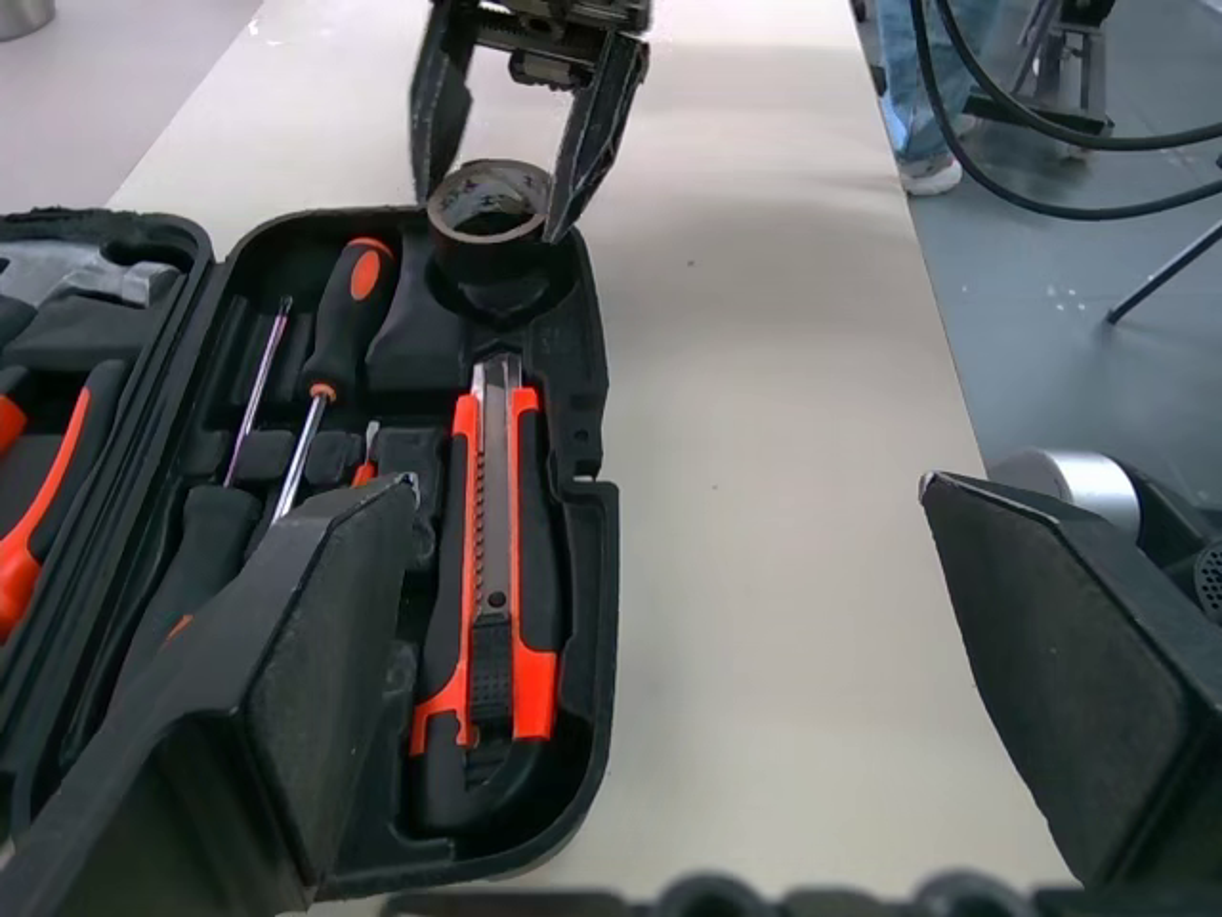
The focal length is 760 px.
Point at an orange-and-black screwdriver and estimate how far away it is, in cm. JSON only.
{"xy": [338, 352], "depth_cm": 26.2}
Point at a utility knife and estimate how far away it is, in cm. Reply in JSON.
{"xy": [493, 562], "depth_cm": 22.0}
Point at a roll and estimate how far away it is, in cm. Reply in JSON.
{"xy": [493, 209], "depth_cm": 29.0}
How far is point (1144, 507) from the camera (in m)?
0.345
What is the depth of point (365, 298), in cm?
28.0
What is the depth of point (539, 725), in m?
0.192
